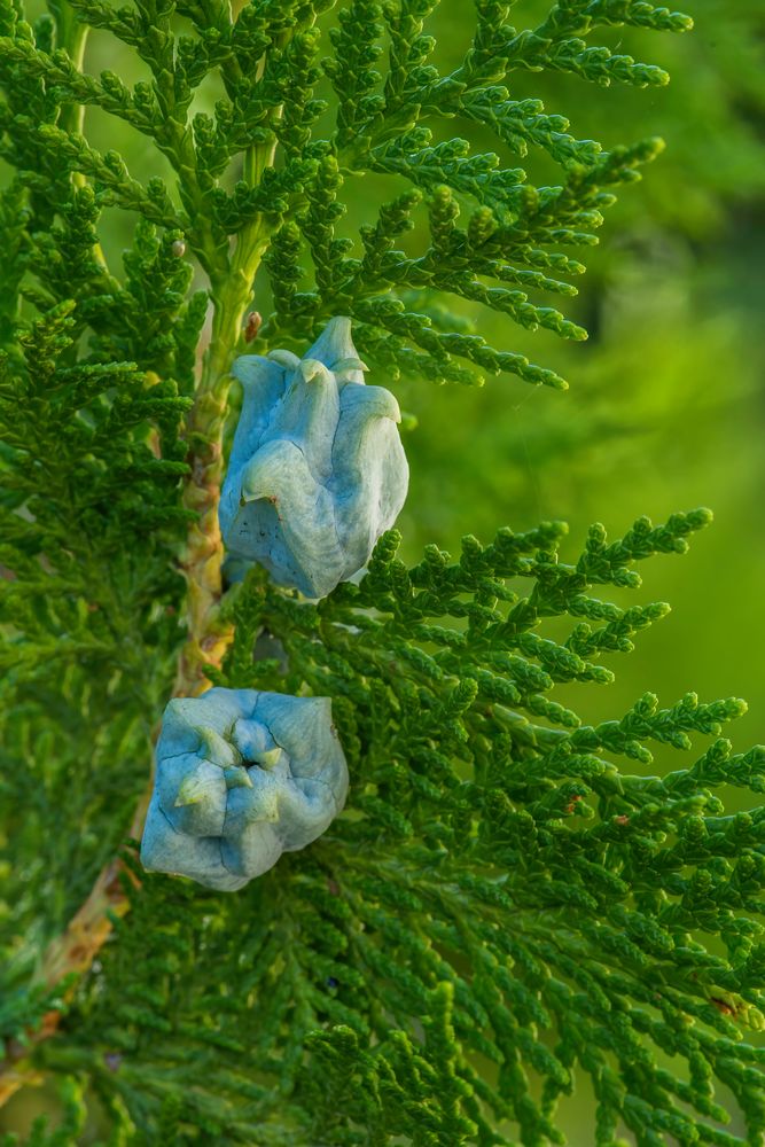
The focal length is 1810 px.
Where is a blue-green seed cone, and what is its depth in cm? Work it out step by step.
Pixel: (312, 465)
Opposite edges: (298, 588), (330, 320)
Size in the image = sqrt((330 - 298)^2 + (588 - 320)^2) = 270 px
Real size: about 1.9 cm
Distance from the camera = focal length * real size / size in the image = 1810 * 1.9 / 270 = 12.7 cm
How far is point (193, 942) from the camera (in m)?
0.156
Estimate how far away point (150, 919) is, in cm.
15.1
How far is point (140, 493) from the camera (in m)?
0.146
